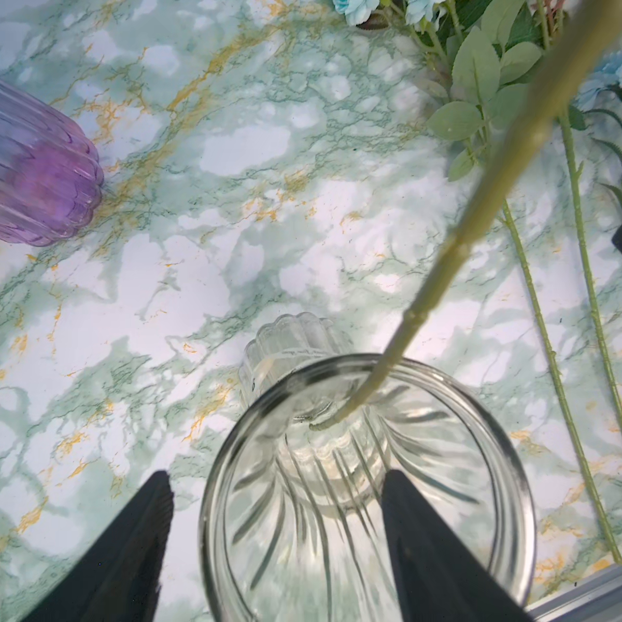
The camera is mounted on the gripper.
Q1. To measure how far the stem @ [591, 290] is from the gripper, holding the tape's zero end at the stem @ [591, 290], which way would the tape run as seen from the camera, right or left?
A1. Left

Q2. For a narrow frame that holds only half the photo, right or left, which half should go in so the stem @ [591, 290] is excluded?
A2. Left

